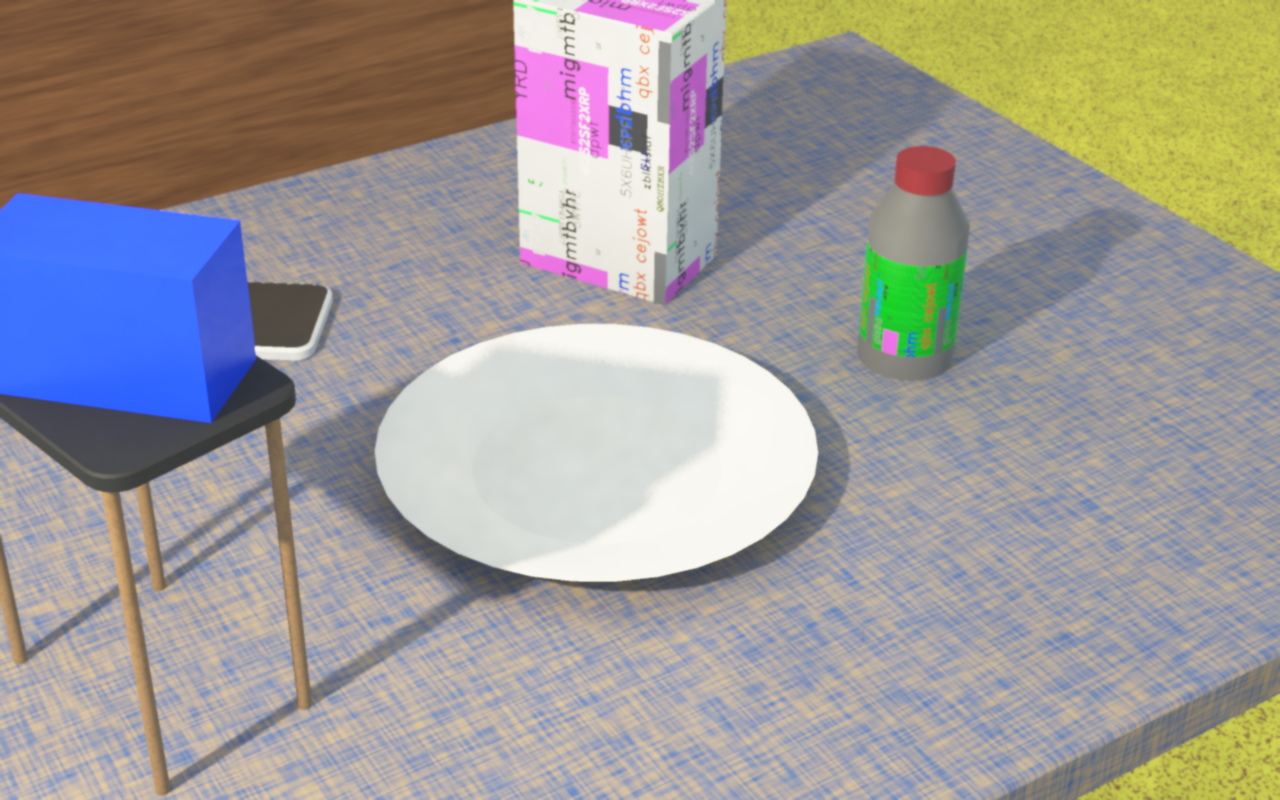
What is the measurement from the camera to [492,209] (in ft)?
3.866

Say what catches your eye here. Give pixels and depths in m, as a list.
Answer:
- bottle (914,270): 0.989 m

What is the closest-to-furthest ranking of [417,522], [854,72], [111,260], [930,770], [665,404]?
[111,260]
[930,770]
[417,522]
[665,404]
[854,72]

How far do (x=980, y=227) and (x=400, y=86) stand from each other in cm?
59.2

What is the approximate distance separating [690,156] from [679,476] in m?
0.206

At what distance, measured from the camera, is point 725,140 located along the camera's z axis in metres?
1.260

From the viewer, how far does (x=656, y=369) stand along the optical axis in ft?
3.320

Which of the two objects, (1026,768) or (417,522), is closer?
(1026,768)

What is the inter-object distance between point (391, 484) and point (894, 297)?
0.281 metres

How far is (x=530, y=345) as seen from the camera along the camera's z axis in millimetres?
1020

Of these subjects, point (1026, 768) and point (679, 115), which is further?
point (679, 115)

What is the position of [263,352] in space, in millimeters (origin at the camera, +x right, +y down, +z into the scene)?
(-201, -25, 1031)

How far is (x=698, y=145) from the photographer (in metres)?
1.065

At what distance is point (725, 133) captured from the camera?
1.269 meters

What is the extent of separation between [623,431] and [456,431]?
0.084 meters

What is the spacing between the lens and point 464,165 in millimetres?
1226

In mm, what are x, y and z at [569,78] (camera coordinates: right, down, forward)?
(-38, -173, 1040)

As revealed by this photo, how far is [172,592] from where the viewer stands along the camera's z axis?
34.45 inches
